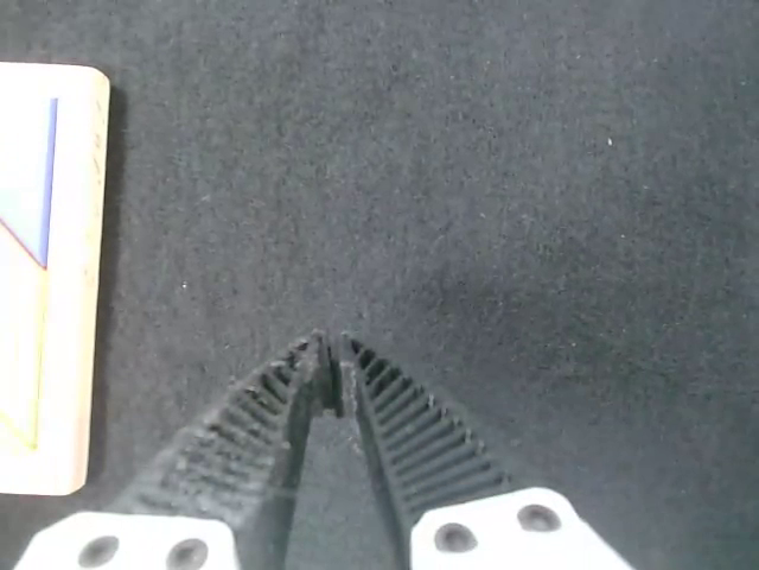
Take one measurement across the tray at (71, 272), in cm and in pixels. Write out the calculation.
Physical size ≈ 12.0 cm
Edge pixels: (55, 64), (55, 494)
Size in the image = 494 - 64 = 430 px
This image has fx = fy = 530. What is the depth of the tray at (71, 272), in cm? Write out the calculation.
Distance from the camera = focal length * physical size / size in the image = 530 * 12.0 / 430 = 14.8 cm
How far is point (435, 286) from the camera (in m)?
0.159
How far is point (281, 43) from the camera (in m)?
0.163
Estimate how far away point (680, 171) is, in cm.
16.3
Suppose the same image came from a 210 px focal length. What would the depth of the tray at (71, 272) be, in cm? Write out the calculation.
Distance from the camera = focal length * physical size / size in the image = 210 * 12.0 / 430 = 5.9 cm
